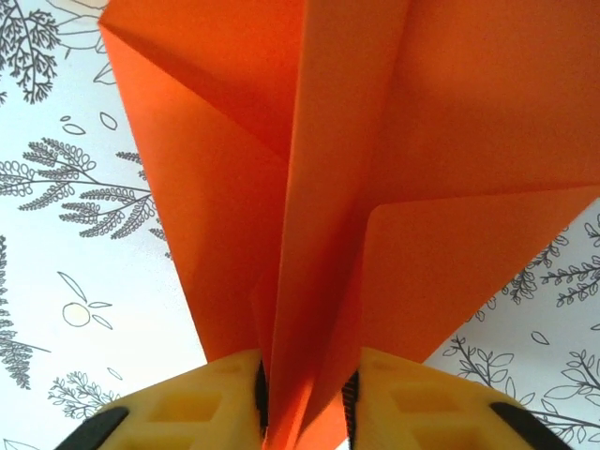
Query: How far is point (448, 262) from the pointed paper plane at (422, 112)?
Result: The distance is about 3.5 centimeters.
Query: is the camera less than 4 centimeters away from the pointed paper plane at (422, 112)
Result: No
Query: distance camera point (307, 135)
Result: Point (307, 135) sits about 6.8 centimeters away.
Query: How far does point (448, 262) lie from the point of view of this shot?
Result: Approximately 8.6 centimeters.
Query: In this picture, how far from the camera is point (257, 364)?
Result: The camera is 8.0 centimeters from point (257, 364).
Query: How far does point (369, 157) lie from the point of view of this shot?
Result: Roughly 8.4 centimeters.
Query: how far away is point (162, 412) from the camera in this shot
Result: It's roughly 6.4 centimeters from the lens.
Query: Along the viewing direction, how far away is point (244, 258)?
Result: About 9.0 centimeters from the camera.
